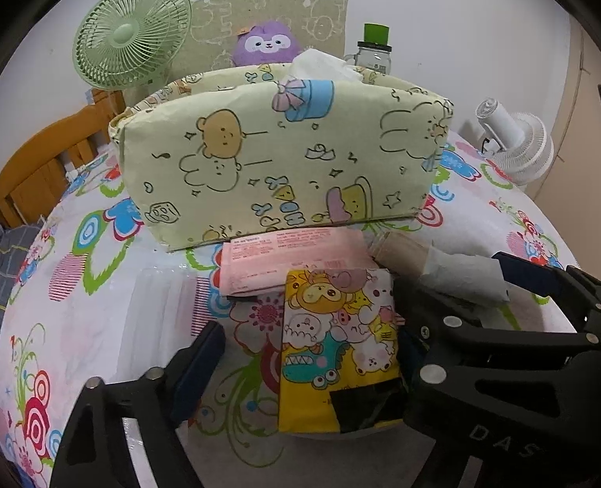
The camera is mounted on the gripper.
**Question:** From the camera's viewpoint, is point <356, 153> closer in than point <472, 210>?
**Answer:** yes

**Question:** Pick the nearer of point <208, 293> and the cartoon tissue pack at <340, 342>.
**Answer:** cartoon tissue pack at <340, 342>

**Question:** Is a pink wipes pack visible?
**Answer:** yes

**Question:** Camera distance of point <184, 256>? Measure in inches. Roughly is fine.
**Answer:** 6

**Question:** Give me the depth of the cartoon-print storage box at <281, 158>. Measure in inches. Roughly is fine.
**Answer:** 5

